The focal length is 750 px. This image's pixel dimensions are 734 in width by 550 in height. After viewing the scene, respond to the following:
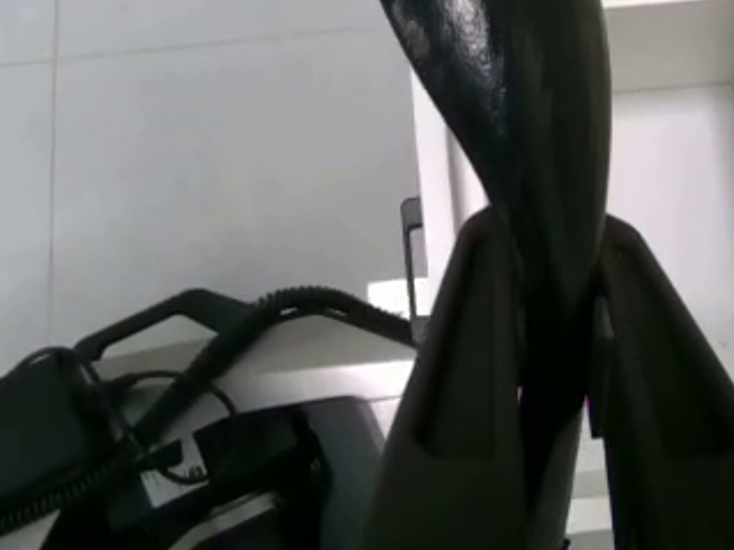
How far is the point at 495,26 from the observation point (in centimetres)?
9.7

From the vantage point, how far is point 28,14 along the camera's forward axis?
3.780 ft

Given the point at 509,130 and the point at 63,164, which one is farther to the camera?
the point at 63,164

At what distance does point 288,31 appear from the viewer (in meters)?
1.04

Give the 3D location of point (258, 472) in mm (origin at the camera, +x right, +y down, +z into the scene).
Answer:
(-99, 188, 745)

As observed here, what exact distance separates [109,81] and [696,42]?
0.86 metres

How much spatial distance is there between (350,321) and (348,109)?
0.38 meters

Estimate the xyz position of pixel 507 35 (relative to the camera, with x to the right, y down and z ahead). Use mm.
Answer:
(19, -32, 97)

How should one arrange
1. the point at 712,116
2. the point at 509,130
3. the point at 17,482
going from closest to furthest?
the point at 509,130 → the point at 712,116 → the point at 17,482

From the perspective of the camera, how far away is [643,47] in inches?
18.95

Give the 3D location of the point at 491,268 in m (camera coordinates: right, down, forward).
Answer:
(0.018, -0.001, 0.109)

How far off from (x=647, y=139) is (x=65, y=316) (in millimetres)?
808

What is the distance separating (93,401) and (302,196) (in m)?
0.39

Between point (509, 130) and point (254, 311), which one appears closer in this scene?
point (509, 130)

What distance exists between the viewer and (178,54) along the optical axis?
42.50 inches

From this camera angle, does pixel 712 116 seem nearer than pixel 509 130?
No

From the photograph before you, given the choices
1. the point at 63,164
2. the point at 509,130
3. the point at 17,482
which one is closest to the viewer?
the point at 509,130

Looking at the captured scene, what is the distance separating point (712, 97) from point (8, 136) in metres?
0.96

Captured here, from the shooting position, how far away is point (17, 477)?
69.9 centimetres

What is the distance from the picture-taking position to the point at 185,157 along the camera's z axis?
3.448 feet

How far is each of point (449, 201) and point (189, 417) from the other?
41.7 centimetres

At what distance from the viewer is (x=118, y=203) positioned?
1066mm

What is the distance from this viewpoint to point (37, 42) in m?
1.14
